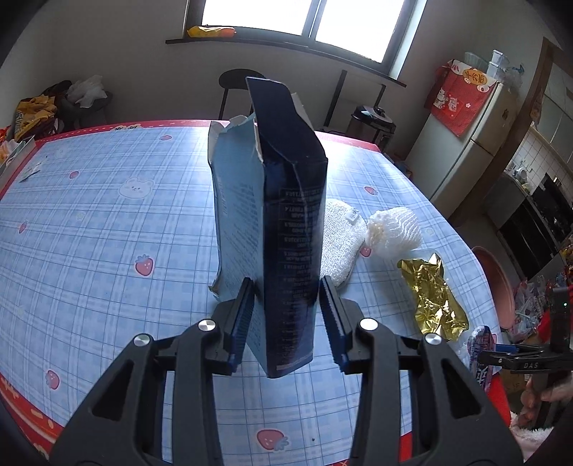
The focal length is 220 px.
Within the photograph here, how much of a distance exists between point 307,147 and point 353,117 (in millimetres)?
1244

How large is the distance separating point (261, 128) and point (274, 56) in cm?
124.4

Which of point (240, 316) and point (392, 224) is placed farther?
point (392, 224)

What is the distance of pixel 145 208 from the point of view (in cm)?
27.0

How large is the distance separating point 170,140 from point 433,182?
65.48 inches

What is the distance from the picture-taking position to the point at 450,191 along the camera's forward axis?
132.0 cm

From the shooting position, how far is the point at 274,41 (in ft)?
2.987

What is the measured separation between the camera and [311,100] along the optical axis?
1.216 meters

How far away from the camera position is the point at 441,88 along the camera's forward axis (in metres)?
1.073

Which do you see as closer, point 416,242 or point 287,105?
point 287,105

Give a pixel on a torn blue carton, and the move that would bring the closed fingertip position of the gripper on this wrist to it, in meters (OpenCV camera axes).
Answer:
[287, 201], offset (0.000, -0.047, -0.041)

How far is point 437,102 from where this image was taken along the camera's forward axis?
45.37 inches

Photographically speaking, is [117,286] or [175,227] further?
[175,227]

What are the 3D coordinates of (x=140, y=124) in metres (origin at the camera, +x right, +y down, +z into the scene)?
(-0.375, -0.271, 0.425)

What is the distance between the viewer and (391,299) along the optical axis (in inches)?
10.26

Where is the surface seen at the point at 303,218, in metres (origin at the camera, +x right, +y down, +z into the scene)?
(0.007, -0.005, 0.092)

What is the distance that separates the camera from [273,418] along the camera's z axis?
149mm

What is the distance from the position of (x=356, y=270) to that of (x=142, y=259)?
0.893 ft
